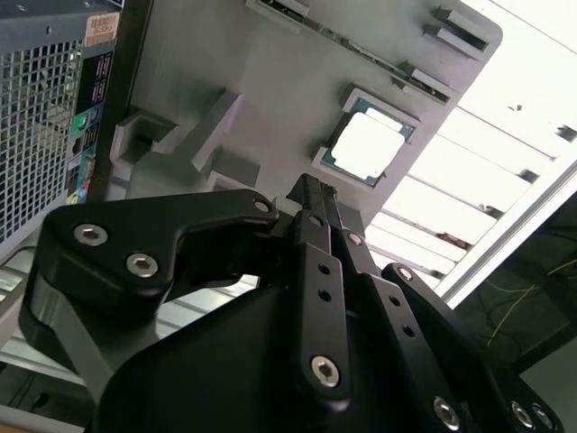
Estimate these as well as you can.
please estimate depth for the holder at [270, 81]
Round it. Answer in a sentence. The holder at [270, 81] sits 10 inches from the camera.
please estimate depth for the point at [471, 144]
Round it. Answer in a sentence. The point at [471, 144] sits 11 inches from the camera.
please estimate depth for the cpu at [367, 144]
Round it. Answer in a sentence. The cpu at [367, 144] sits 10 inches from the camera.
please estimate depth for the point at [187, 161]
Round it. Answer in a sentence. The point at [187, 161] sits 6 inches from the camera.
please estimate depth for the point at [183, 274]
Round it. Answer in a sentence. The point at [183, 274] sits 4 inches from the camera.
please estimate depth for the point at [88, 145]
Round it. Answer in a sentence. The point at [88, 145] sits 10 inches from the camera.
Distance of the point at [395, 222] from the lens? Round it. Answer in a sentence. The point at [395, 222] lies at roughly 13 inches from the camera.
